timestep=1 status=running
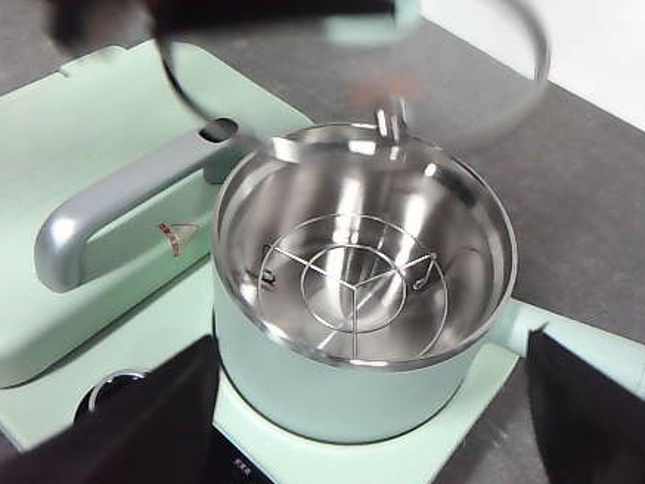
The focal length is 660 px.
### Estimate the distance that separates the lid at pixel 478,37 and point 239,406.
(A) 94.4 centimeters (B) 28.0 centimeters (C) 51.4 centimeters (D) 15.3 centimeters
(C) 51.4 centimeters

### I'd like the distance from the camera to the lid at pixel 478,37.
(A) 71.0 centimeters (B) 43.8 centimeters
(A) 71.0 centimeters

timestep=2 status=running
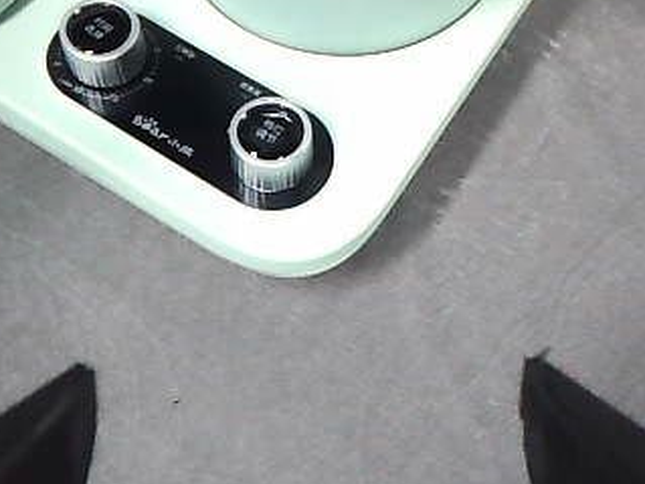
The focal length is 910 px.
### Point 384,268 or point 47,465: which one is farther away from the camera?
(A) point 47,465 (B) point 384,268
(B) point 384,268

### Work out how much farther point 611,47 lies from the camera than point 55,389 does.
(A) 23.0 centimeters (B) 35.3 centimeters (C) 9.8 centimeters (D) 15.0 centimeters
(B) 35.3 centimeters

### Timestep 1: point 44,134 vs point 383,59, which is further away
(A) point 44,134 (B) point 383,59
(B) point 383,59

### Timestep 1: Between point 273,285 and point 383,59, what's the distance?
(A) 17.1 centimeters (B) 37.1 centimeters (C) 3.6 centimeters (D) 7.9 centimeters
(B) 37.1 centimeters

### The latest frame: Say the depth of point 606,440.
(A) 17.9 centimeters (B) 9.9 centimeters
(B) 9.9 centimeters

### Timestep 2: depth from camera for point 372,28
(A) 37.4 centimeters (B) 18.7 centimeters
(A) 37.4 centimeters

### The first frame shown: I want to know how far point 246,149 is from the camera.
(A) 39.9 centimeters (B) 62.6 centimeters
(A) 39.9 centimeters

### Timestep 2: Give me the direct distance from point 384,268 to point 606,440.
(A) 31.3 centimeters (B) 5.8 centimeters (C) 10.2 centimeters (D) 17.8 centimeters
(A) 31.3 centimeters

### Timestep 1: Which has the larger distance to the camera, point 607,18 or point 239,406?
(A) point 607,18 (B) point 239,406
(A) point 607,18

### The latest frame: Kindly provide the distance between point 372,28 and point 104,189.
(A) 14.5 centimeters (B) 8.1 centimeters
(A) 14.5 centimeters

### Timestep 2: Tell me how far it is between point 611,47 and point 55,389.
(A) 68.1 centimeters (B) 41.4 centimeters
(B) 41.4 centimeters

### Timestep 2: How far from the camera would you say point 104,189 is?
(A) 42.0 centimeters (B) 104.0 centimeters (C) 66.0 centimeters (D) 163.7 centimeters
(A) 42.0 centimeters

